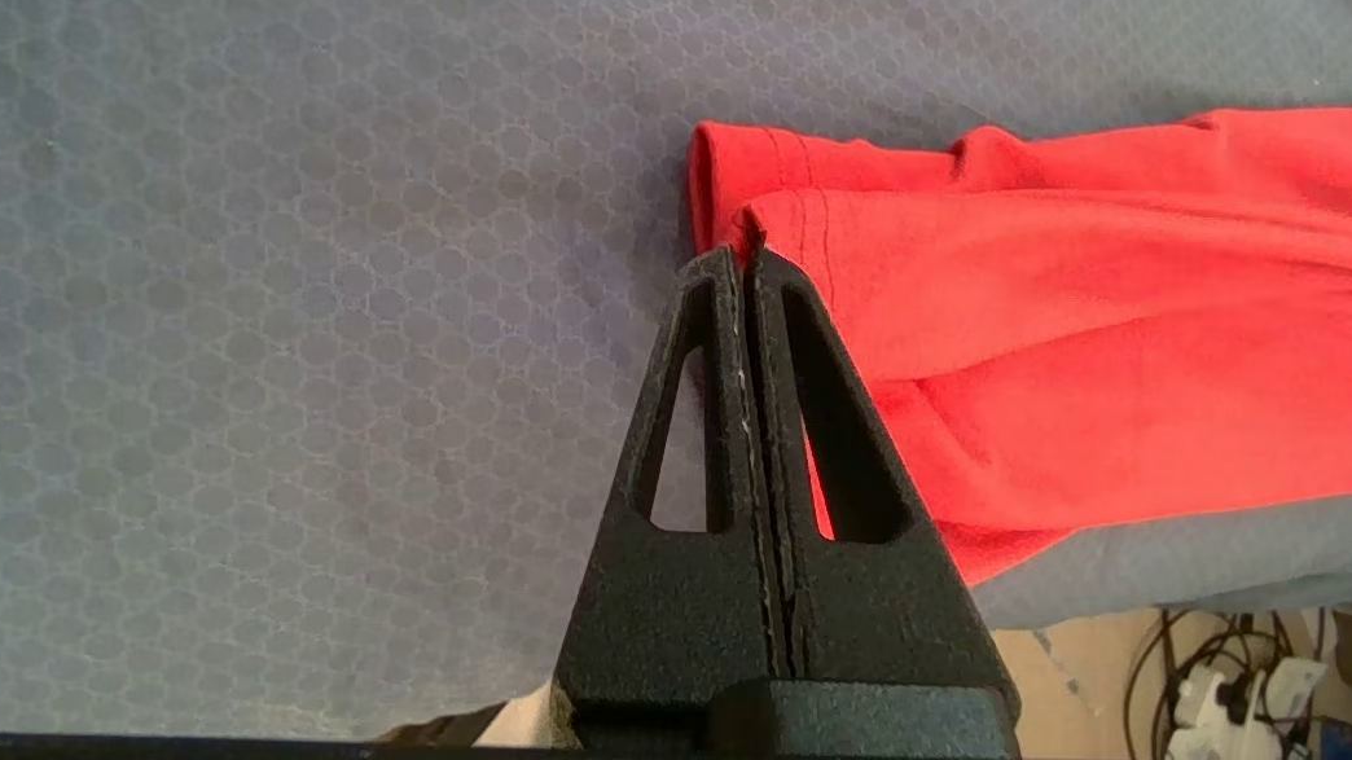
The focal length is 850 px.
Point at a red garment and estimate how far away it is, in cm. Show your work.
Location: (1167, 330)
Endpoints: (1090, 134), (1100, 524)
Apparent size = sqrt((1100 - 1090)^2 + (524 - 134)^2) = 390 px
Physical size: about 11.7 cm
Depth = focal length * physical size / apparent size = 850 * 11.7 / 390 = 25.5 cm
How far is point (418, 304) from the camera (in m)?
0.178
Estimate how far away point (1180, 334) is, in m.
0.271
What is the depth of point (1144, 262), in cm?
23.2
